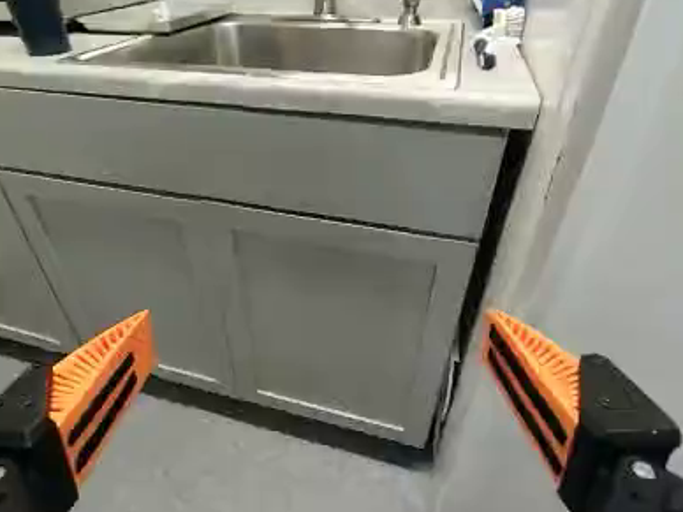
<question>Report the depth value at the cup at (30, 0). No need to be exact. Reply in plain English.</question>
<answer>Approximately 588 mm.</answer>
<question>How far would I have to move to get from the cabinets at (125, 266) to the cup at (30, 0) in a straight line? No need to be exact. Reply in plain English.</question>
<answer>Roughly 468 mm.</answer>
<question>Is the surface at (492, 129) further back in the scene than the cabinets at (125, 266)? Write 1 for yes and 0 for no.</question>
<answer>0</answer>
<question>between the surface at (118, 440) and the surface at (624, 57) which is further from camera
Reply in plain English.</question>
<answer>My answer is the surface at (118, 440).</answer>
<question>How far does the camera sit from the surface at (425, 495)? No need to be exact. Reply in plain English.</question>
<answer>That's 877 mm.</answer>
<question>What's the camera's distance to the surface at (62, 507)? No need to be exact. Reply in plain English.</question>
<answer>Maybe 118 mm.</answer>
<question>how far the surface at (624, 57) from the surface at (118, 440)
No need to be exact. Reply in plain English.</question>
<answer>I get 1088 mm.</answer>
<question>Judge whether the surface at (150, 296) lies more than 1000 mm away from the camera. Write 1 for yes and 0 for no.</question>
<answer>0</answer>
